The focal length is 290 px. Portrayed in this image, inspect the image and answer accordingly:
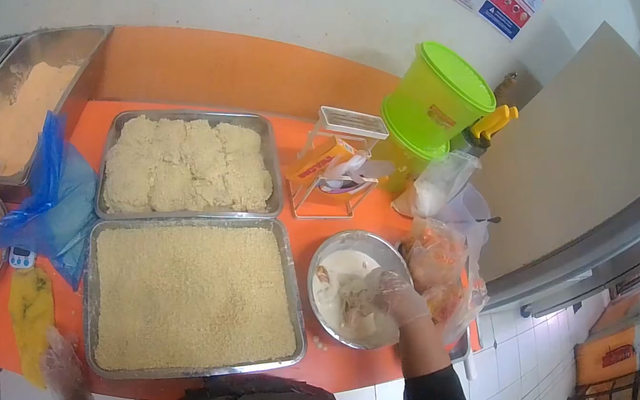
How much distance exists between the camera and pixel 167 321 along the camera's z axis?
41.5 centimetres

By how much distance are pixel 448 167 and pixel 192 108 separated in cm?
61.4

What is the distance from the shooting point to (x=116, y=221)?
1.435 feet

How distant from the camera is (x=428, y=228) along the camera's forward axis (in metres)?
0.610

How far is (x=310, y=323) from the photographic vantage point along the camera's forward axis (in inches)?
20.54

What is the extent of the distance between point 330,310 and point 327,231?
199mm

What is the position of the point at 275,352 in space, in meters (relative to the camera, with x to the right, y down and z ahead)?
(-0.070, 0.260, 0.447)

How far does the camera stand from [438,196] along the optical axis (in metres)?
0.705

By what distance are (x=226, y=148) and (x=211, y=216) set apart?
0.181 meters

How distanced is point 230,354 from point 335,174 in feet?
1.182

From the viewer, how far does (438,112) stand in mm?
545

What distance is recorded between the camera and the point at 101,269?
0.404 metres

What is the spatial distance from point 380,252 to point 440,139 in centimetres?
29.9

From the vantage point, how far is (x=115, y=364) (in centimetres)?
32.4

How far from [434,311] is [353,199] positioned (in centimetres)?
31.8

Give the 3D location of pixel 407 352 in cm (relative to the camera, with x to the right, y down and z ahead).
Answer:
(14.4, 23.6, 40.3)

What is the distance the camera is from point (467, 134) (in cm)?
67.7

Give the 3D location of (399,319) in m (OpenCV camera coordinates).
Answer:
(0.129, 0.186, 0.423)
